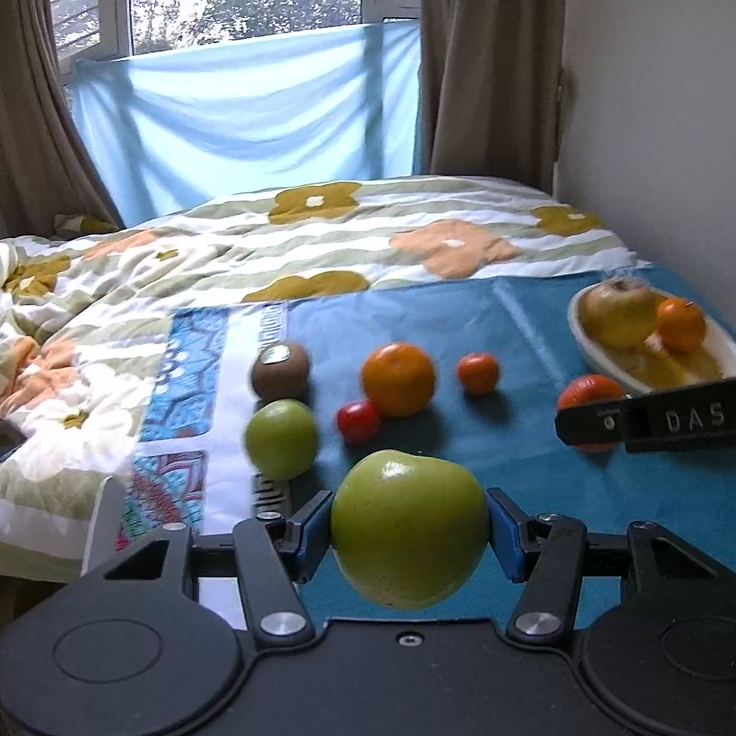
Suppose the orange seen at (396, 374) and the green apple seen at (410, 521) traded spots. Would the orange seen at (396, 374) then be farther from the camera than the green apple?
Options: no | yes
-> no
With scissors working up from the picture's bottom, which of the orange seen at (396, 374) or the green apple do they reach first?
Options: the green apple | the orange
-> the green apple
Suppose the blue cloth seen at (178, 129) moved straight down the image without any sideways drift. Would it end up in the right half of the frame?
Options: yes | no
-> no
